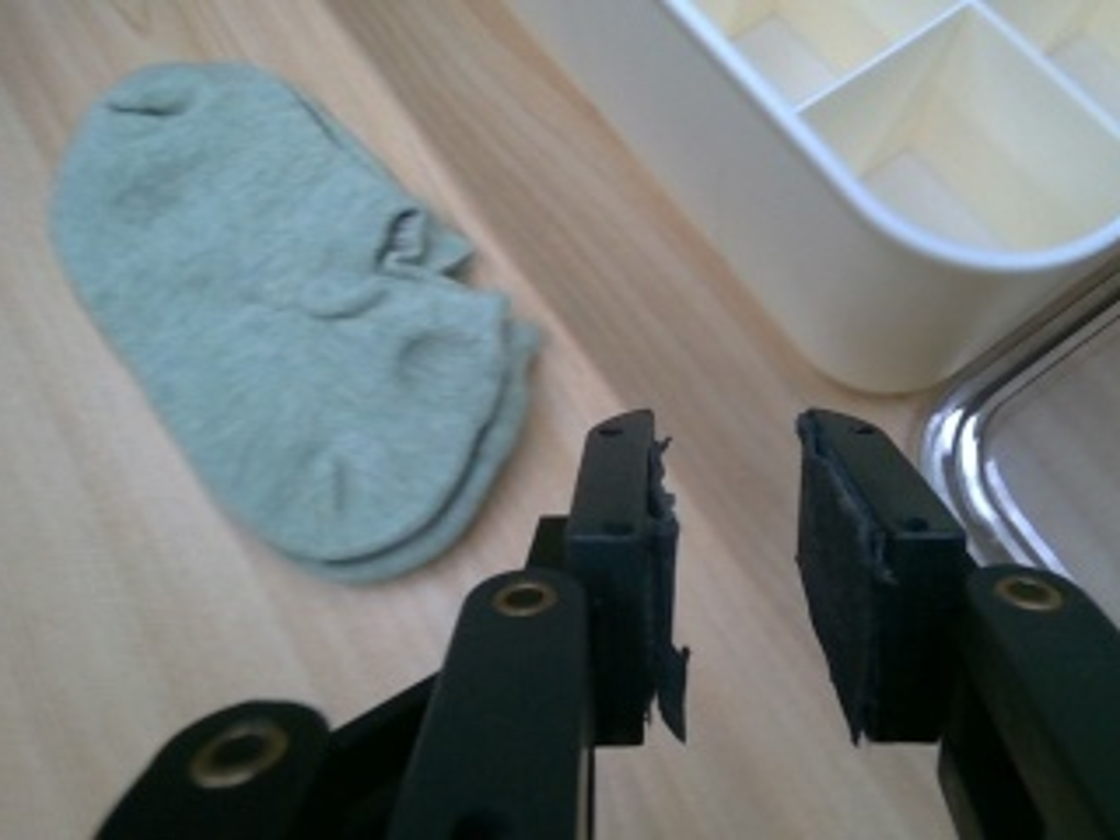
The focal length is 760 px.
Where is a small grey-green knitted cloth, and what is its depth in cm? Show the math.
Location: (327, 365)
Opposite edges: (168, 428), (403, 193)
Span in the image = sqrt((403 - 168)^2 + (428 - 193)^2) = 332 px
Real span: about 8.5 cm
Depth = focal length * real span / span in the image = 760 * 8.5 / 332 = 19.5 cm
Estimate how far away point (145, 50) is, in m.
0.225
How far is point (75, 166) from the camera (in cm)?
20.6
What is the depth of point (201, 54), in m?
0.224
